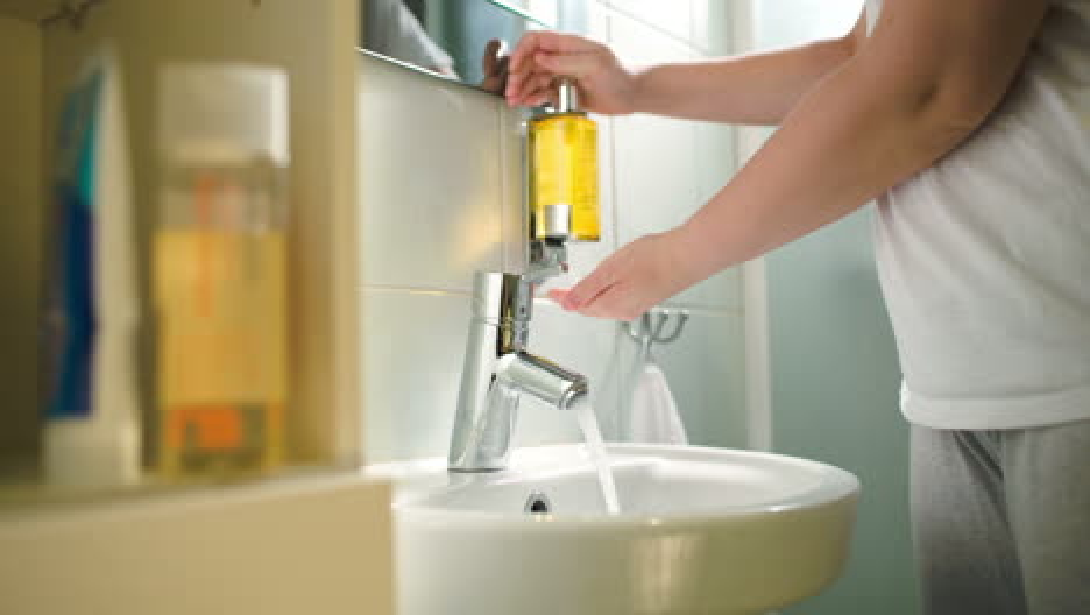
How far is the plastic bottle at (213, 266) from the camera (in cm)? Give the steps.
Endpoints: (224, 62), (218, 471)
Physical size ≈ 15.2 cm
Size in the image = √((224 − 218)² + (471 − 62)²) = 409 px
Focal length ≈ 810 px
Depth = focal length × physical size / size in the image = 810 × 15.2 / 409 = 30.1 cm
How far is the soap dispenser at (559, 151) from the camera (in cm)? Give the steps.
Endpoints: (564, 79), (570, 239)
Physical size ≈ 18.1 cm
Size in the image = √((570 − 564)² + (239 − 79)²) = 160 px
Depth = focal length × physical size / size in the image = 810 × 18.1 / 160 = 91.6 cm
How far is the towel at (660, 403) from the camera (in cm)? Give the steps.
Endpoints: (653, 363), (653, 443)
Physical size ≈ 10.4 cm
Size in the image = 443 − 363 = 80 px
Depth = focal length × physical size / size in the image = 810 × 10.4 / 80 = 105.3 cm
